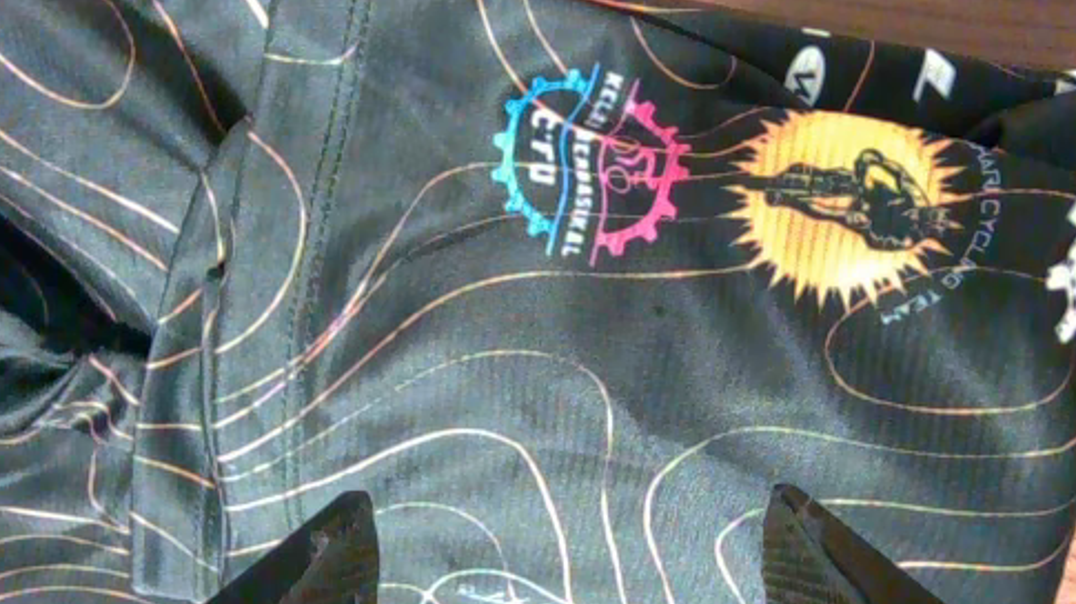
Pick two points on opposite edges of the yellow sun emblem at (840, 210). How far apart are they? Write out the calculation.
Real size ≈ 3.6 cm
Endpoints: (735, 186), (943, 234)
Apparent size = √((943 - 735)² + (234 - 186)²) = 213 px
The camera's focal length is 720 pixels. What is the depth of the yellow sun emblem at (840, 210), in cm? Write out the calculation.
Distance from the camera = focal length × real size / apparent size = 720 × 3.6 / 213 = 12.2 cm
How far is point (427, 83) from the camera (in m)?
0.15
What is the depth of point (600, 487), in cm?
15.0
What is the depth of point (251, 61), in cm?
16.5
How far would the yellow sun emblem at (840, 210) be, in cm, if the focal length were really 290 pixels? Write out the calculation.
Distance from the camera = focal length × real size / apparent size = 290 × 3.6 / 213 = 4.9 cm
